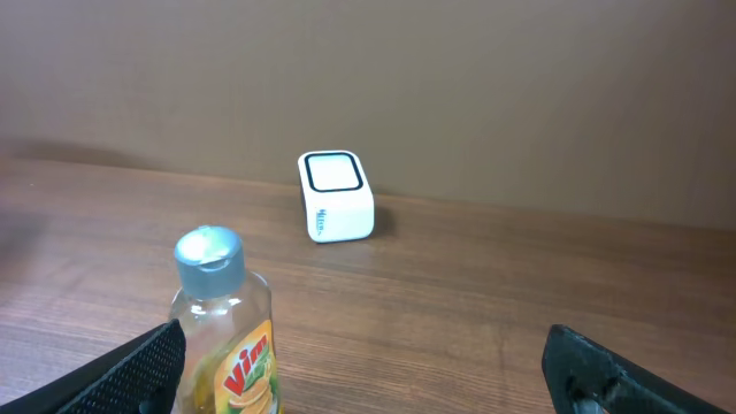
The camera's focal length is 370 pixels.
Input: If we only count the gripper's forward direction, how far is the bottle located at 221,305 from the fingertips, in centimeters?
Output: Approx. 7.6 cm.
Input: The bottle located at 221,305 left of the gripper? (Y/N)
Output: Y
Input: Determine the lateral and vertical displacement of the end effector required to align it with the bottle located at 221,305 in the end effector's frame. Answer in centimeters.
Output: 7.2 cm to the left, 5.1 cm down.
